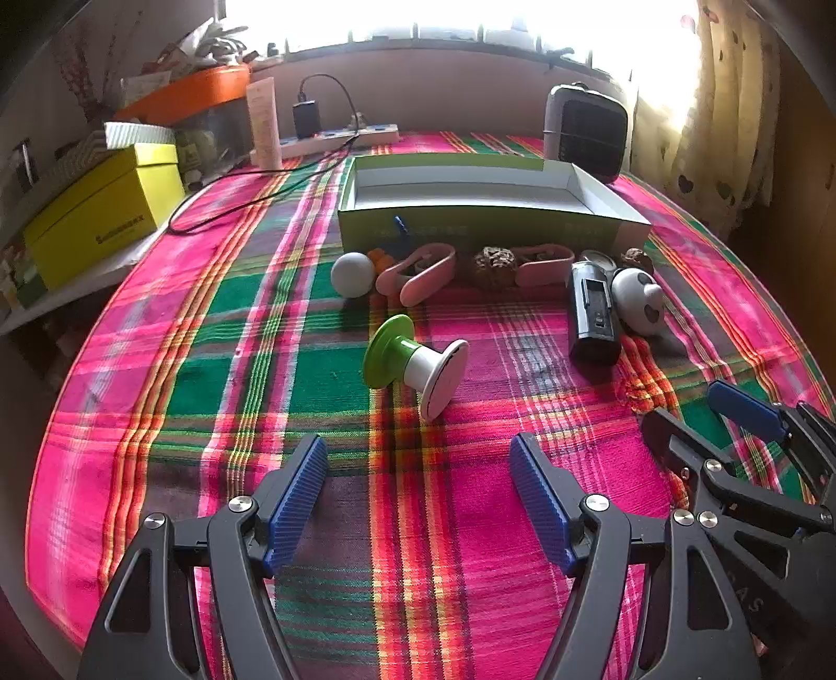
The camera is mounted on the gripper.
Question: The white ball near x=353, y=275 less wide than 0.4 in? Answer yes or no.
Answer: no

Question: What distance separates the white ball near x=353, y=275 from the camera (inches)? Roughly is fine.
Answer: Somewhere near 7 in.

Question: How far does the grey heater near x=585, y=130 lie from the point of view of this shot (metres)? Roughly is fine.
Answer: It's about 0.30 m away.

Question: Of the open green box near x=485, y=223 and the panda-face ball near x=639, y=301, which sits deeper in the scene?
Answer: That's the open green box.

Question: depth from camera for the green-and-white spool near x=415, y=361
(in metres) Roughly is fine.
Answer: Close to 0.12 m.

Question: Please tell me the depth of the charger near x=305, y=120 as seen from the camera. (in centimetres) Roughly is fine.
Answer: I'd say 41 cm.

